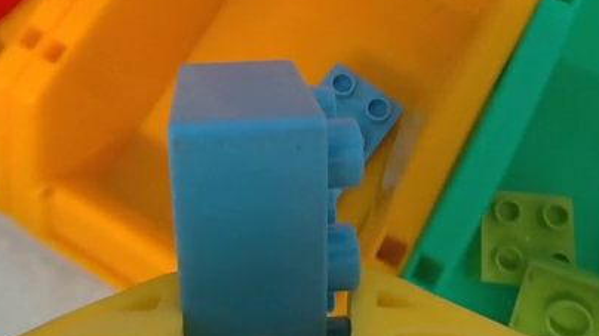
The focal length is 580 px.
Looking through the camera, the lime green brick @ (527, 225) is about 0.20 m away.
From where the picture was taken, the blue brick @ (257, 150) is about 0.07 m away.
Edge to edge, the lime green brick @ (527, 225) spans 0.03 m.
